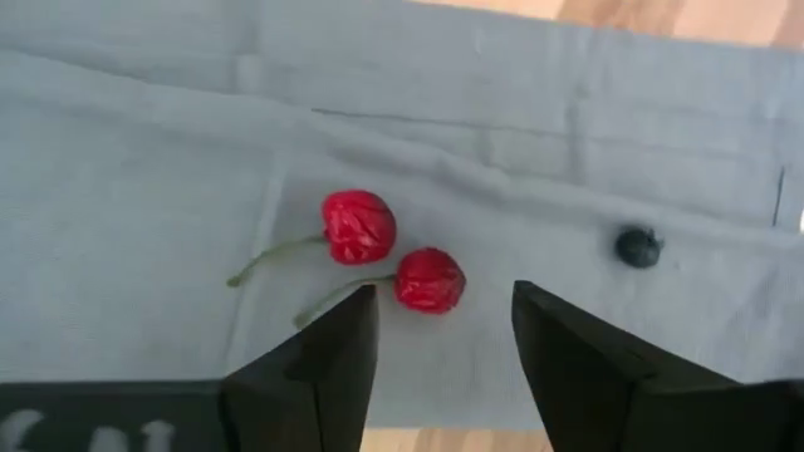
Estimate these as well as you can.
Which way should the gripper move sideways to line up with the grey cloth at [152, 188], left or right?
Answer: left
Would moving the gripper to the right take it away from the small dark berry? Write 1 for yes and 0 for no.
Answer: 0
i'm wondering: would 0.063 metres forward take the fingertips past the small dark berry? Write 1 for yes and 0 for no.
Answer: 1
